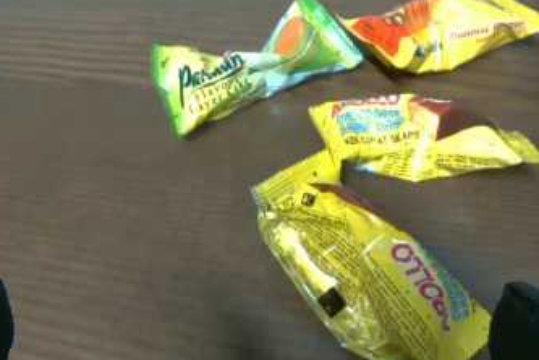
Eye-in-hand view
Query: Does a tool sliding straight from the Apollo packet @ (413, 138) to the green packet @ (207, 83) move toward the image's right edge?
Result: No
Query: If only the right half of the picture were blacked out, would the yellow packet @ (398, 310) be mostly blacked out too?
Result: Yes
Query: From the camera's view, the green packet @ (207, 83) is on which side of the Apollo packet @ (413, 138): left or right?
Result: Left
